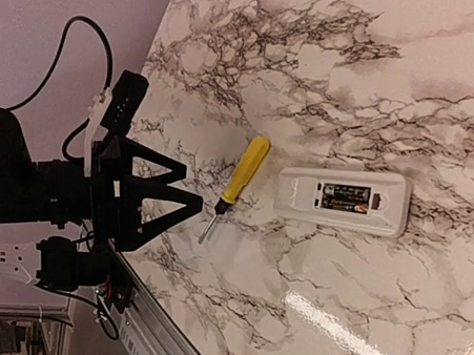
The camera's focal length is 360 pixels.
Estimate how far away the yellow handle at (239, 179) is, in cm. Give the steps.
Real span ≈ 8.1 cm
Opposite edges: (226, 201), (264, 139)
Span in pixels = √((264 - 226)² + (201 - 139)²) = 73 px
Depth = focal length · real span / span in pixels = 360 · 8.1 / 73 = 39.9 cm
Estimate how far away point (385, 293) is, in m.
0.271
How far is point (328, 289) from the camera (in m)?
0.310
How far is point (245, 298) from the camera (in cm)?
38.2
